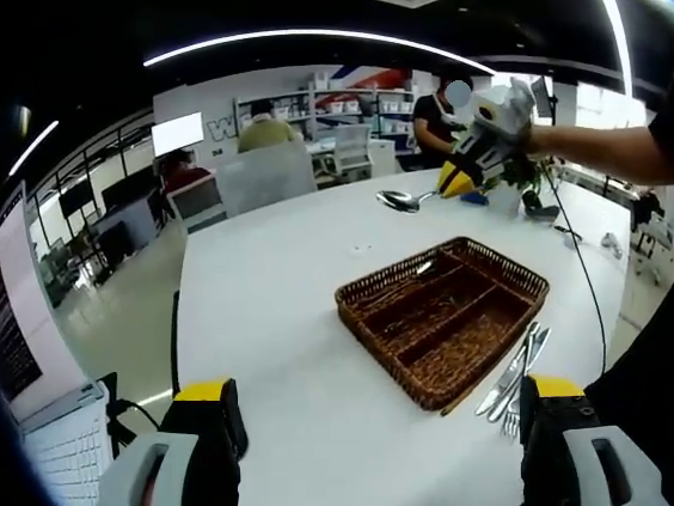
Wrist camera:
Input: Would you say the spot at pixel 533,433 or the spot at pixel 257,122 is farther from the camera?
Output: the spot at pixel 257,122
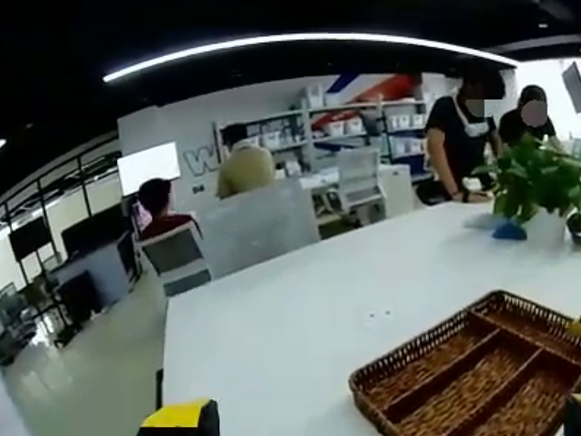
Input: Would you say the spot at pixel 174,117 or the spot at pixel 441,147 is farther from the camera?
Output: the spot at pixel 174,117
